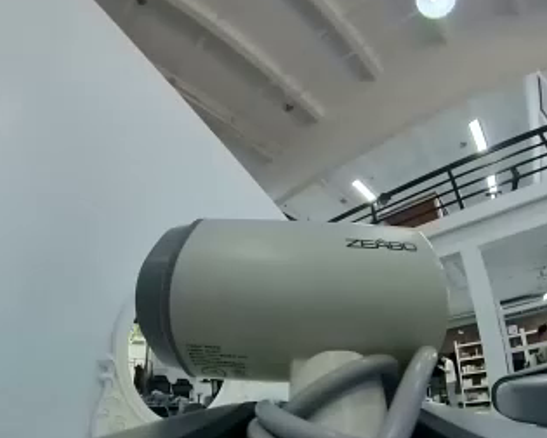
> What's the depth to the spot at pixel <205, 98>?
The depth is 5.05 m.
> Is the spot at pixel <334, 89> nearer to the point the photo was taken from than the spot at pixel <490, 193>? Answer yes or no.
No
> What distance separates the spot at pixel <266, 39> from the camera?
4.44 m from the camera.
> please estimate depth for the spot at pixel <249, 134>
Depth: 5.60 m.
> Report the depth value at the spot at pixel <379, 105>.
Close to 4.60 m.
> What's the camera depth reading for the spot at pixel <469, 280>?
Around 2.28 m.
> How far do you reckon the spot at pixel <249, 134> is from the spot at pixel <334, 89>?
Around 1.92 m.
